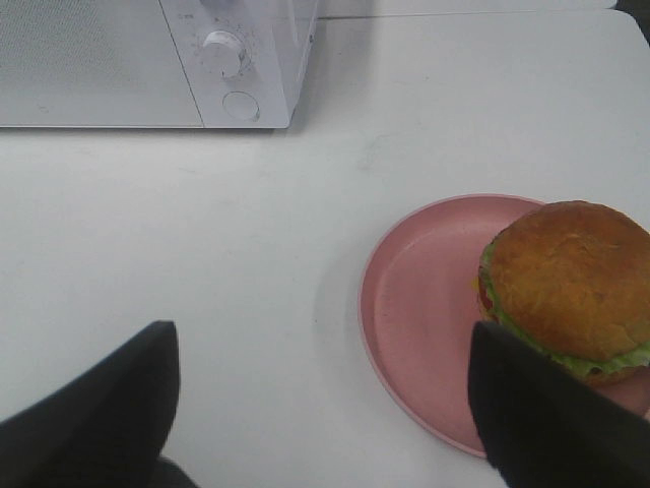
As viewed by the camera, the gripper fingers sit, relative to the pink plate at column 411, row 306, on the left.
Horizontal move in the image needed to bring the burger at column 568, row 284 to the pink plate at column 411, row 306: left.
